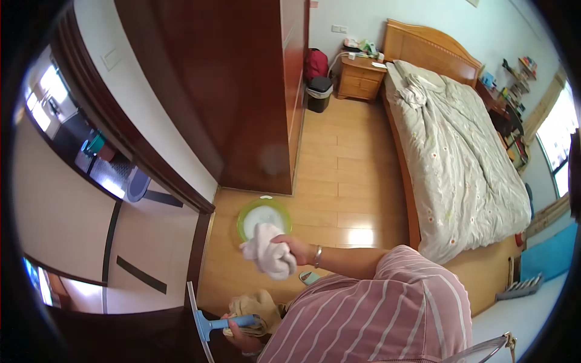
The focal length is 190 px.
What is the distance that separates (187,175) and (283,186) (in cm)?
66.8

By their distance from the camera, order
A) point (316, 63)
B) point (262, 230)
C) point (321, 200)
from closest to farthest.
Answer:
point (262, 230), point (321, 200), point (316, 63)

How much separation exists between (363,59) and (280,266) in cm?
193.5

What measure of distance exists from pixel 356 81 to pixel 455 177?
1322mm

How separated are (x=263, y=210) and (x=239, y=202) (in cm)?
20.4

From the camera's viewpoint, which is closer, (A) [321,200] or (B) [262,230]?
(B) [262,230]

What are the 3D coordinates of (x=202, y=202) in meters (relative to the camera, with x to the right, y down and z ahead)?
(-0.648, 0.184, 1.132)

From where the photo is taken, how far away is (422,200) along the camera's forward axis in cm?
93.9

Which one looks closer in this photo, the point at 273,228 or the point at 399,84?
the point at 273,228

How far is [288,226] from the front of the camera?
1.219m

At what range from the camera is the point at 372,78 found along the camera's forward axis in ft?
5.256

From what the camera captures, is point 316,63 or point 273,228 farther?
point 316,63

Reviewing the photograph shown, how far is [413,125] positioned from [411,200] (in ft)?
1.702

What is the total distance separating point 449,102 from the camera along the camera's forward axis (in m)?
1.235

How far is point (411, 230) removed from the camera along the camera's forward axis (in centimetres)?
101.8

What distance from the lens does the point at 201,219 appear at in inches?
50.41

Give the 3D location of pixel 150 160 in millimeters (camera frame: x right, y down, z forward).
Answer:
(-683, -70, 659)

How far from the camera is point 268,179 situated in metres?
1.322

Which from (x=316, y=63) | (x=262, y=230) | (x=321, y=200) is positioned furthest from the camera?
(x=316, y=63)

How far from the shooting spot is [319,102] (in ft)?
5.779

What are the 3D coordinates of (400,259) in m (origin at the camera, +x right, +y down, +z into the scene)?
(0.174, 0.144, 0.262)

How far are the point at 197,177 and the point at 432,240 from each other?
1.420 m

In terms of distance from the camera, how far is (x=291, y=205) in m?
1.291
